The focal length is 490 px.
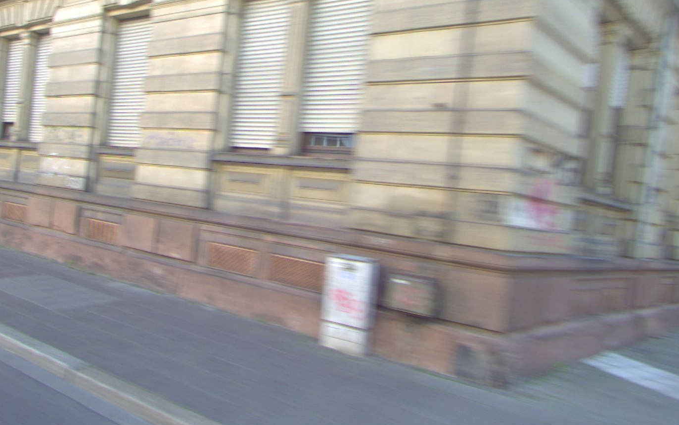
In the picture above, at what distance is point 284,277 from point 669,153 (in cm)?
647

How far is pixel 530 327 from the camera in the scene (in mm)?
4959

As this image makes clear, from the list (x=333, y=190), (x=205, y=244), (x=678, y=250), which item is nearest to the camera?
(x=333, y=190)

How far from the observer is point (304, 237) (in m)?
5.57

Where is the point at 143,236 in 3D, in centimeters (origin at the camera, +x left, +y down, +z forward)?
(285, 33, 688)

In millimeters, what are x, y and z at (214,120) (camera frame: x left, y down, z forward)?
(1697, -1191, 6474)

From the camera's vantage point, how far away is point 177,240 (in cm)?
656

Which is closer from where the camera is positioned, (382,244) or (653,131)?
(382,244)

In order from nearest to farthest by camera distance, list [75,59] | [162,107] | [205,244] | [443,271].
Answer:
[443,271]
[205,244]
[162,107]
[75,59]

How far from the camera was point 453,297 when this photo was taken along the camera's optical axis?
479 centimetres

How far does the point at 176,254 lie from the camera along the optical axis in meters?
6.56

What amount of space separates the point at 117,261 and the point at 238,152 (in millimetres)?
2478

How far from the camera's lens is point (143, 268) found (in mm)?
6711

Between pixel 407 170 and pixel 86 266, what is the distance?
5310 mm

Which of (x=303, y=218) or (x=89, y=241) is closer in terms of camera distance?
(x=303, y=218)

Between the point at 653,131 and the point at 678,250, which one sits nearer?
the point at 653,131

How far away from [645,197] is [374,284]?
472 cm

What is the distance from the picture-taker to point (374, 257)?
5203mm

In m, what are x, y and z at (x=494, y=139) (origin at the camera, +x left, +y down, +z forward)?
(-1.44, -0.66, 4.80)

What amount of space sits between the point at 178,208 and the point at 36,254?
3.34 m

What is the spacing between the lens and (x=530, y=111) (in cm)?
483

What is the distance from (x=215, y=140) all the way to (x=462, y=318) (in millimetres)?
3874

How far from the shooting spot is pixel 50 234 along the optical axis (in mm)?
8045
